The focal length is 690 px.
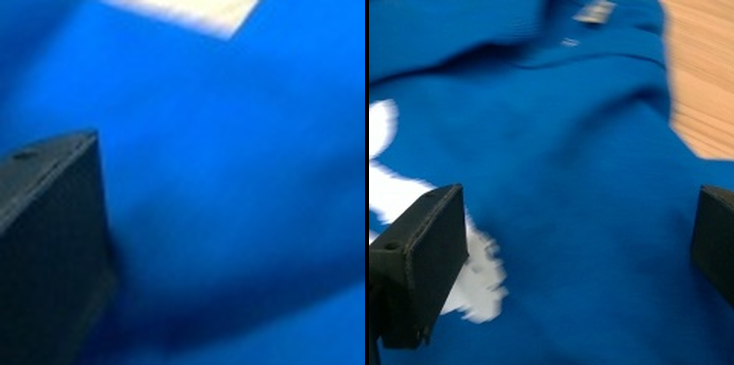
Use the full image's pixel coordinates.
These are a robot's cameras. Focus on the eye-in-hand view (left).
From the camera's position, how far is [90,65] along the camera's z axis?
110 mm

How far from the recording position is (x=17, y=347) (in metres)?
0.076

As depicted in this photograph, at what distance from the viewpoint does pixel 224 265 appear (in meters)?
0.092

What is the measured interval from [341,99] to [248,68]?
0.62 inches

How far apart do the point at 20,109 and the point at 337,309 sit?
0.056m

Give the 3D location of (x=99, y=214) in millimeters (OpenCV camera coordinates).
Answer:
(-10, 4, 93)

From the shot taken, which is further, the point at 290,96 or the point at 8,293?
the point at 290,96

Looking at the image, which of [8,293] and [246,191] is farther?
[246,191]

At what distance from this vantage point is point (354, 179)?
0.308 ft

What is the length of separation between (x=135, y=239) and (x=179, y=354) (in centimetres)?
1.6

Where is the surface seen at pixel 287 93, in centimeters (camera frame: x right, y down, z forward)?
(1.6, -1.3, 10.2)

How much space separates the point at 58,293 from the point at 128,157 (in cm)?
2.5

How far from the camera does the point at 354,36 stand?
107mm

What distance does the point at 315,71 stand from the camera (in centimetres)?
10.3

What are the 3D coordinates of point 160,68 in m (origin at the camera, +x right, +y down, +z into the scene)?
(-0.003, -0.018, 0.107)

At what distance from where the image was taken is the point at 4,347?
0.241ft

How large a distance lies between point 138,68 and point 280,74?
0.022 meters

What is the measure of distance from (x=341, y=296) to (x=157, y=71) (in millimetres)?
44

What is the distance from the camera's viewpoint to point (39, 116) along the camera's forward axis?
0.356 ft

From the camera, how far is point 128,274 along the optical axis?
0.095 metres
